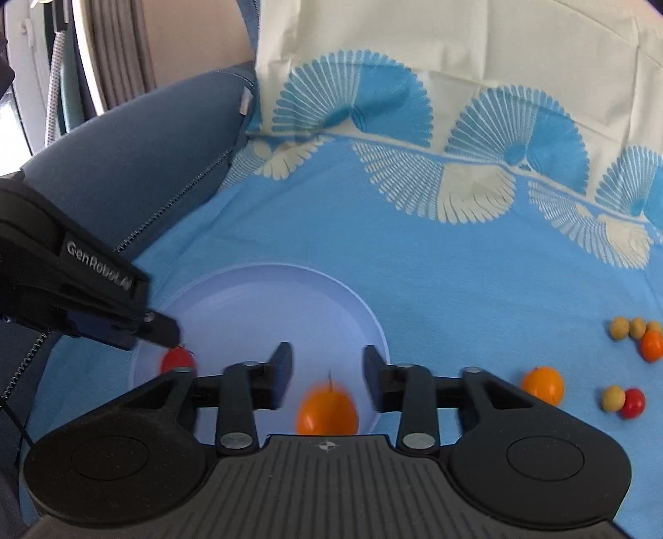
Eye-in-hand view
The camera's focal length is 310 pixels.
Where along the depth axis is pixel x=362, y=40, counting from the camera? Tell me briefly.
Pixel x=362, y=40 is at a depth of 0.377 metres.
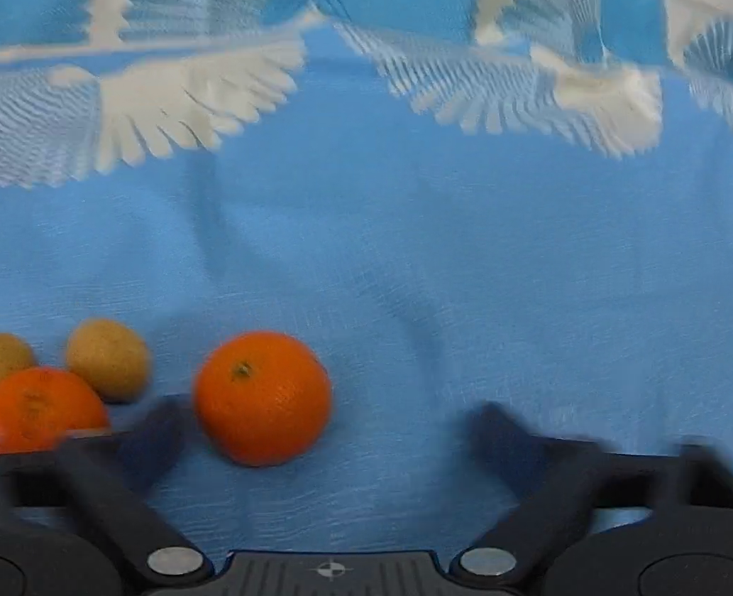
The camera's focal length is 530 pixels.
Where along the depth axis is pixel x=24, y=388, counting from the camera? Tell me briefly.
Pixel x=24, y=388 is at a depth of 0.119 metres.
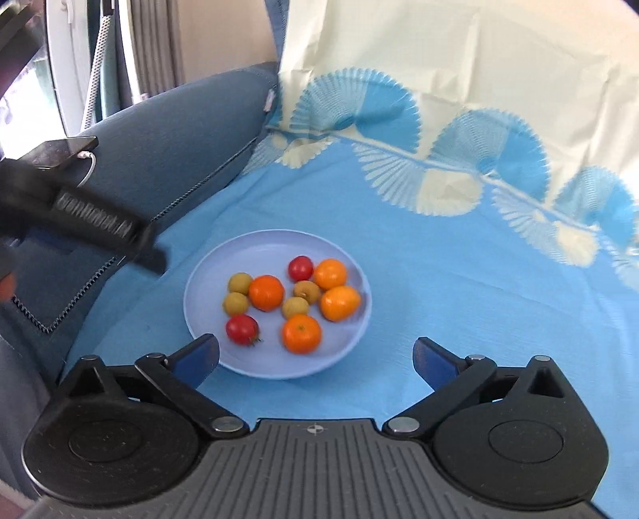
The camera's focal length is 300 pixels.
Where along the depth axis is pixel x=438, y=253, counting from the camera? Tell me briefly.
Pixel x=438, y=253 is at a depth of 0.390 metres.
